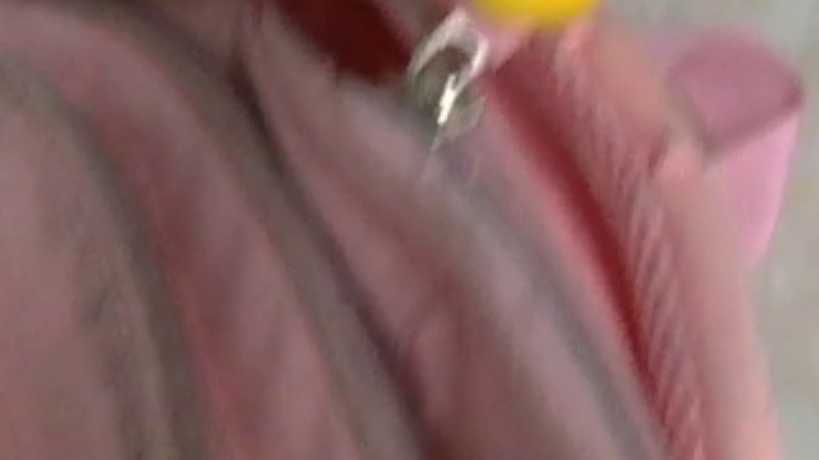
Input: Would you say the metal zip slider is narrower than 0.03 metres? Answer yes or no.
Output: Yes.
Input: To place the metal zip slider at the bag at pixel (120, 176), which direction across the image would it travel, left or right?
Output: Left.
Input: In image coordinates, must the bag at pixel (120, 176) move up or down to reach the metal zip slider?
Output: Up.
